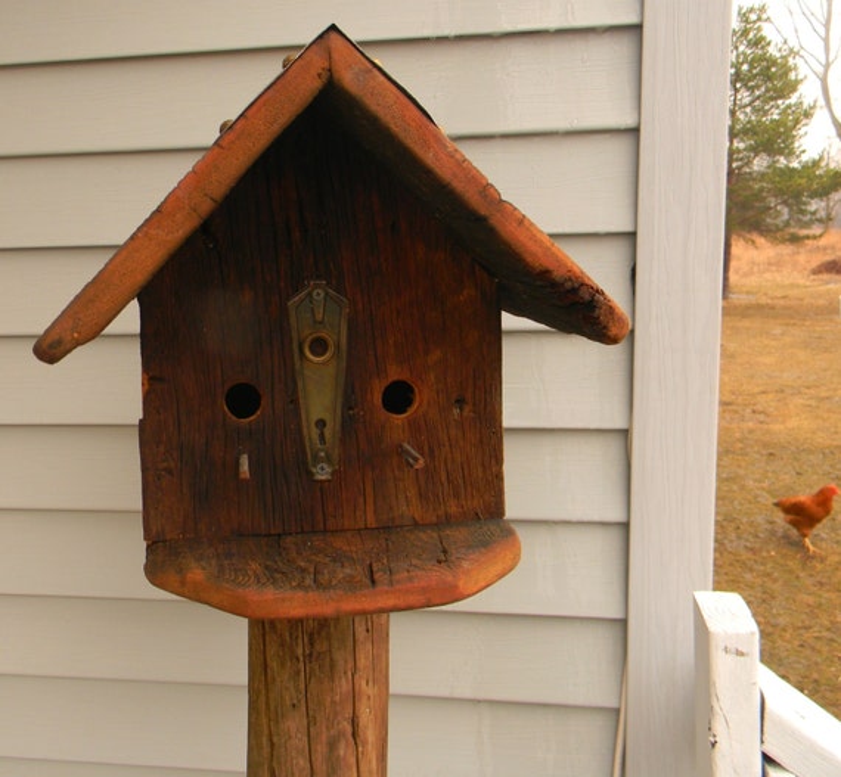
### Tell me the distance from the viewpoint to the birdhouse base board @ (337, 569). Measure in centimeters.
110.1 centimeters.

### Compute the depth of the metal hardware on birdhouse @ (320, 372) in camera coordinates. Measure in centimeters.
114.0 centimeters.

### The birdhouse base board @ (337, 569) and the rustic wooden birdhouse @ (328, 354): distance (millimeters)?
195 millimeters.

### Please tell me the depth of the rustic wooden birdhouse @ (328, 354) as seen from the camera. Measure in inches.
45.0 inches.

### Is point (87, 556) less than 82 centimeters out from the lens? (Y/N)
N.

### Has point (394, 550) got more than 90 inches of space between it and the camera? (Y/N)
N.

